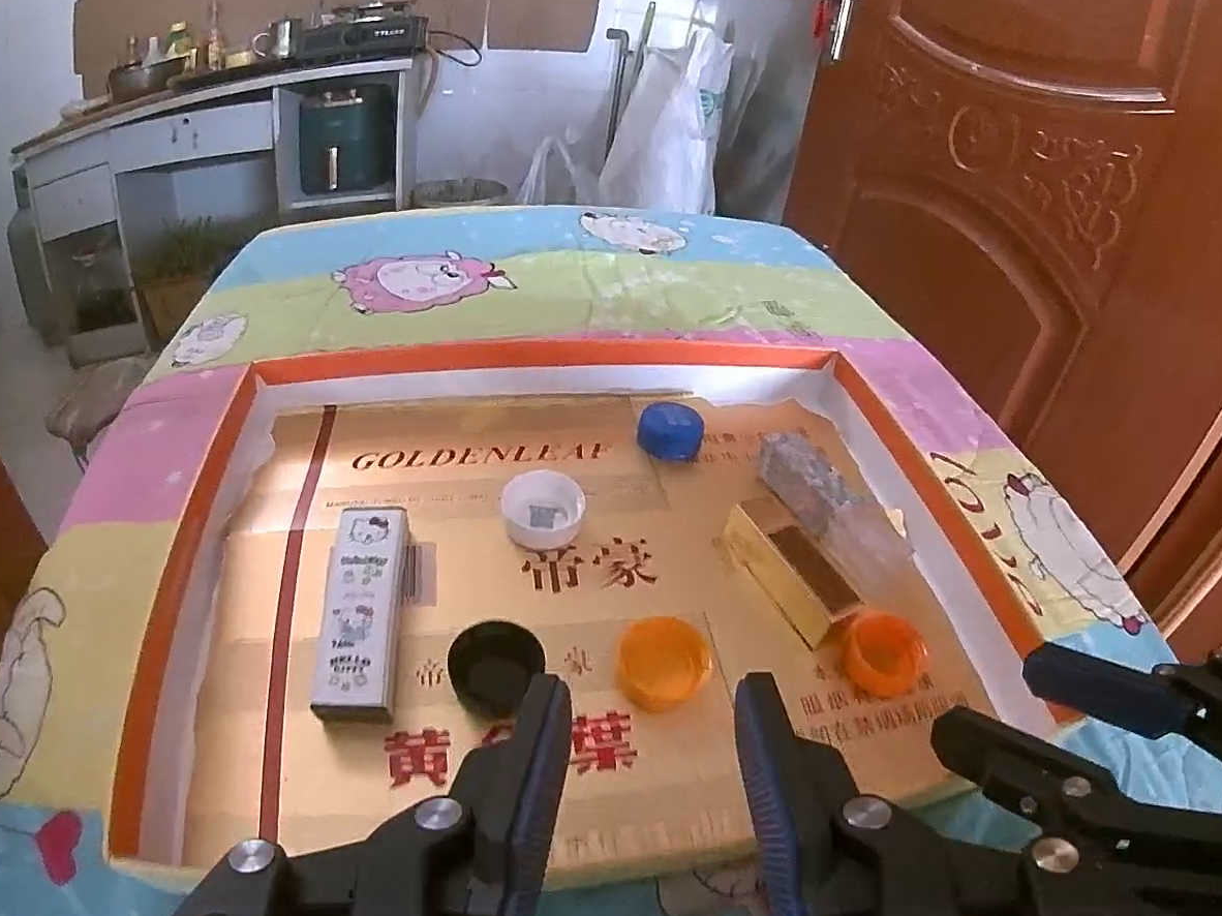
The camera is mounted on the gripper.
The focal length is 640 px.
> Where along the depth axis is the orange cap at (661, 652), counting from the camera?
7.8 in
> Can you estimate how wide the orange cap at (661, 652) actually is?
1.2 in
